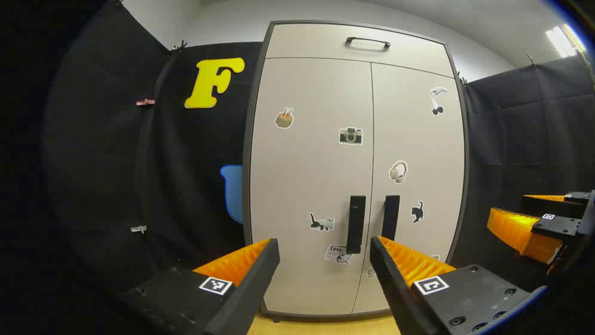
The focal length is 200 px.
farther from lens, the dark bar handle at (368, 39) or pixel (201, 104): Pixel (201, 104).
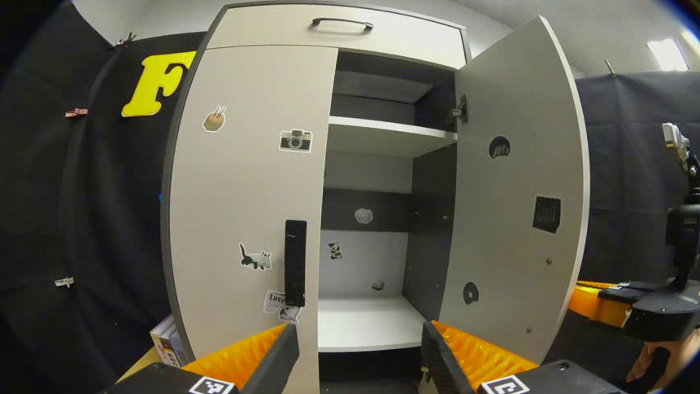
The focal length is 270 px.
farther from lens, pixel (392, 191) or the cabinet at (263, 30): Pixel (392, 191).
